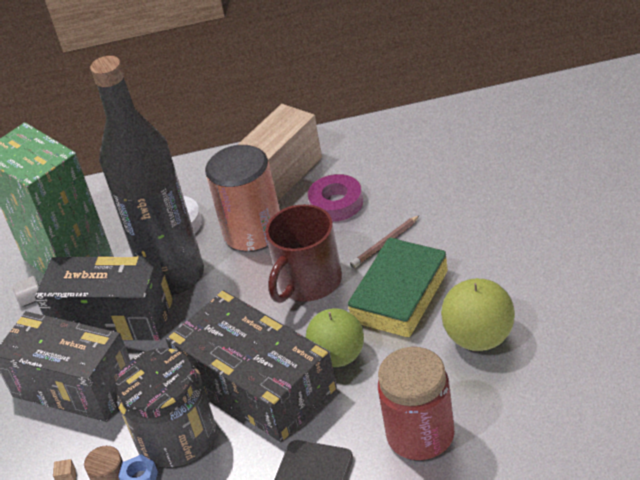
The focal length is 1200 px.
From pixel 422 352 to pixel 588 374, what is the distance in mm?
195

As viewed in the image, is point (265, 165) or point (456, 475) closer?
point (456, 475)

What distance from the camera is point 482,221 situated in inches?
55.52

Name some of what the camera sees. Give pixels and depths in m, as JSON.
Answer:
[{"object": "block", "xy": [64, 470], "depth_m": 1.210}, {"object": "plug", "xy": [26, 290], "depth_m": 1.409}]

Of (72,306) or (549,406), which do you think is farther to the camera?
(72,306)

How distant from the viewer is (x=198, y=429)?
3.916ft

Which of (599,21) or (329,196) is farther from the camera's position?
(599,21)

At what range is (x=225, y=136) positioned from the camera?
2755mm

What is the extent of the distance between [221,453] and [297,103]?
5.497 feet

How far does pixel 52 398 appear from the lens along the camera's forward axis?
1.282m

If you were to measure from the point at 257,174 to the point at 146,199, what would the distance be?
138mm

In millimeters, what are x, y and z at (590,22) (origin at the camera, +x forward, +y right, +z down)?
(2870, 646, -520)

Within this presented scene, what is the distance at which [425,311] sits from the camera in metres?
1.320

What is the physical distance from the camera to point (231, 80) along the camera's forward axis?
2913 millimetres

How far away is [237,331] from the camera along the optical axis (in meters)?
1.256

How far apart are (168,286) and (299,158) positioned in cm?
24.3

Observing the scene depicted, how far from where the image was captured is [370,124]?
1575 mm

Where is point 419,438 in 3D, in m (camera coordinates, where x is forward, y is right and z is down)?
(1.147, 0.095, 0.190)
